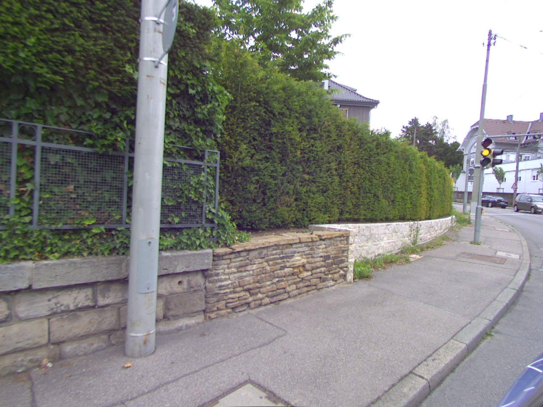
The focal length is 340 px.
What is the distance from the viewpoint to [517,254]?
9173 millimetres

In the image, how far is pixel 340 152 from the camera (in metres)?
6.95

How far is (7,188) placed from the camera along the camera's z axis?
2.55 m

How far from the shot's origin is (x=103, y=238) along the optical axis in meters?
2.99

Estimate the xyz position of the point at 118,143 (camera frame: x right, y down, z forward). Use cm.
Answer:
(-137, -52, 301)

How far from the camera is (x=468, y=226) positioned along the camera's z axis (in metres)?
15.0

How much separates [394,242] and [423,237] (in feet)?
8.18

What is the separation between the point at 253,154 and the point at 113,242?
2.48 m

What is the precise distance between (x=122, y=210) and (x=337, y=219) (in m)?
4.62

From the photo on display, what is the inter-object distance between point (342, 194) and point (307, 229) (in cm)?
163

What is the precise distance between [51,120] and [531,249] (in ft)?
40.8

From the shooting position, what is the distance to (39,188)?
2.73 m

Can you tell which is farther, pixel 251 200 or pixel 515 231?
pixel 515 231

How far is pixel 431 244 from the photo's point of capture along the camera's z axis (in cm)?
948

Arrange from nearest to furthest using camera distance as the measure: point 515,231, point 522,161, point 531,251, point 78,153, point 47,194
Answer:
1. point 47,194
2. point 78,153
3. point 531,251
4. point 515,231
5. point 522,161

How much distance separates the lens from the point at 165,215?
3.36 meters

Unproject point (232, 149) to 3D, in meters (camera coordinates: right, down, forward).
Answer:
(-0.53, -0.72, 4.62)

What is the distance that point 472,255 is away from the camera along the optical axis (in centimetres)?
823

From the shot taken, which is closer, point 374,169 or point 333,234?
point 333,234

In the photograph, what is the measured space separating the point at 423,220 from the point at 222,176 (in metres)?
7.72

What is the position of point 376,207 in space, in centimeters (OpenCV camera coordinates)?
(255, 8, 818)

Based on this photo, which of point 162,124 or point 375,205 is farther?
point 375,205

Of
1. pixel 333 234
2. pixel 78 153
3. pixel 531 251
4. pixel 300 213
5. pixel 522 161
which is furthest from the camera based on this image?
pixel 522 161
